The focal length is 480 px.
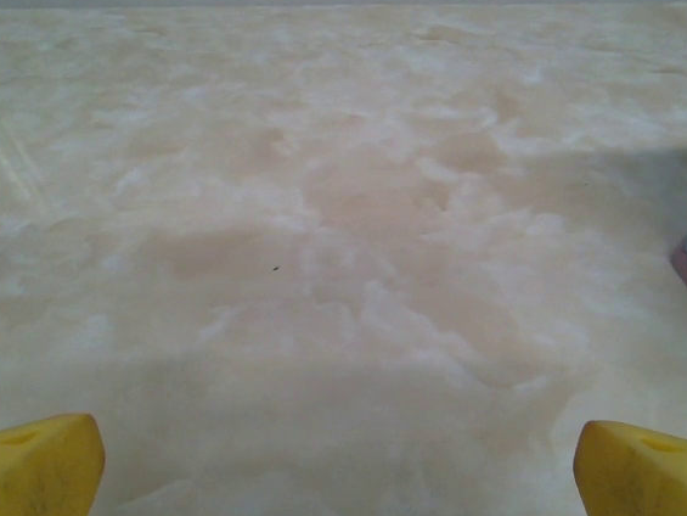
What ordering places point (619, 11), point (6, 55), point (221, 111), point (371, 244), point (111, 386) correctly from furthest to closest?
point (619, 11) → point (6, 55) → point (221, 111) → point (371, 244) → point (111, 386)

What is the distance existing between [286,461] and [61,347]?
0.097 metres

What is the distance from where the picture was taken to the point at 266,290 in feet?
0.643

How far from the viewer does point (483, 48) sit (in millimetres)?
343

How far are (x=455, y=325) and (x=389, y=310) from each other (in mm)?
26

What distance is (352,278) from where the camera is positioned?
0.660 feet

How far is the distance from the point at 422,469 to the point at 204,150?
19.4 cm

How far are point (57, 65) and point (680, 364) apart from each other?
38.9cm

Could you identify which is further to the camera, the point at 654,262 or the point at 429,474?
the point at 654,262

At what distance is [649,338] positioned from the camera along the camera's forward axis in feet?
0.603

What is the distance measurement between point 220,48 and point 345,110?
0.390ft

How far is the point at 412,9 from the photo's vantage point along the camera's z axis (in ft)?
1.264

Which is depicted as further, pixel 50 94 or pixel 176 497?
pixel 50 94

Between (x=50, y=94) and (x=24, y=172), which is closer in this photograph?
(x=24, y=172)

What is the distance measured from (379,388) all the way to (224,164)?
0.146 meters

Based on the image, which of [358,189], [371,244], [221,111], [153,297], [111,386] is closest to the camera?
[111,386]

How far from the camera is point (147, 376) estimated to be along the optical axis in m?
0.169

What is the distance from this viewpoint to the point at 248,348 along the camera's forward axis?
17.7 centimetres

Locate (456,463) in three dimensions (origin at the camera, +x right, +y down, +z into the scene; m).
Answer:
(0.036, 0.065, 0.151)

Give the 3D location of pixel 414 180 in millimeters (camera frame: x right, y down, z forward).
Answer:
(36, -39, 244)

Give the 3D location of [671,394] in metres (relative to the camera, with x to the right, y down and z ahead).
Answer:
(0.116, 0.048, 0.168)

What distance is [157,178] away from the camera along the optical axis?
0.794ft

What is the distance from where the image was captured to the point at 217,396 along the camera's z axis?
0.164m
